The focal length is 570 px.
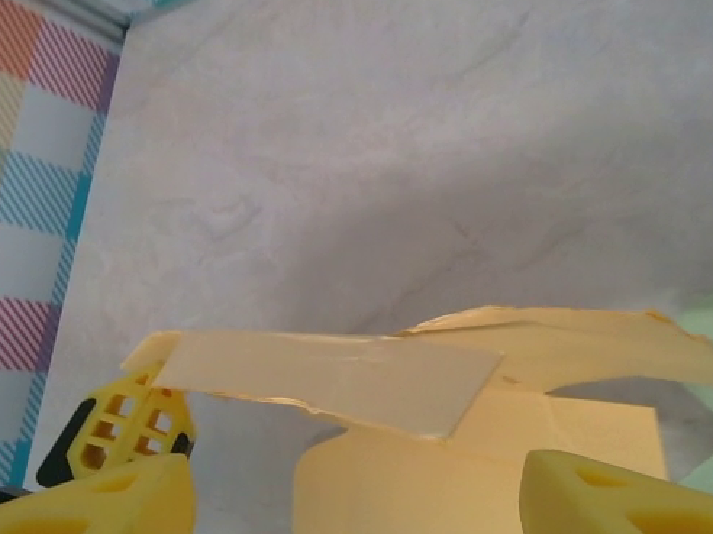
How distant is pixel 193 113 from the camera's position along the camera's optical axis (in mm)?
564

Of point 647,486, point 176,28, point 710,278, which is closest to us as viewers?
point 647,486

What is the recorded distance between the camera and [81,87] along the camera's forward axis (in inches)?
28.95

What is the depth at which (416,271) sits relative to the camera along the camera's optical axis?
360 millimetres

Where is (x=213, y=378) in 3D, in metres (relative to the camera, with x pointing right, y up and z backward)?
(-0.055, -0.043, -0.219)

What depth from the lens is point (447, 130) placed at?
36.6 centimetres

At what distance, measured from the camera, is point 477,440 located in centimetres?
30.8

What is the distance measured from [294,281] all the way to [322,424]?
0.11 m

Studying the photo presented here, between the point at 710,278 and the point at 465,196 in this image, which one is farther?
the point at 465,196

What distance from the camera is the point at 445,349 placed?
16.1 centimetres

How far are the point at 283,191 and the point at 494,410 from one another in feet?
0.79

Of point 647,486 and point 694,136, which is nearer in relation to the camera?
point 647,486

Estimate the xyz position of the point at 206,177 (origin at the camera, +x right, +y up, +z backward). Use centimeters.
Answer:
(-13.9, 8.3, -52.6)

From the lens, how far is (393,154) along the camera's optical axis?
1.281 ft

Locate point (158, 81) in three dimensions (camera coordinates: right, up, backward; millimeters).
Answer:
(-219, 206, -624)

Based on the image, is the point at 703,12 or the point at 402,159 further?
the point at 402,159

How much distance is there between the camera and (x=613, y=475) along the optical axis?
79 millimetres

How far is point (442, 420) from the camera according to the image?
13.9 centimetres

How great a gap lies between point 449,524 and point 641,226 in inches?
7.31

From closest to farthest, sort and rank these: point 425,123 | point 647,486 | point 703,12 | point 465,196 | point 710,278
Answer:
point 647,486
point 710,278
point 703,12
point 465,196
point 425,123

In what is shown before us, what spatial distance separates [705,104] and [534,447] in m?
0.19

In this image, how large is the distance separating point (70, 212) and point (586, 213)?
656mm

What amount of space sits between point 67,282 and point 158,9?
1.137ft
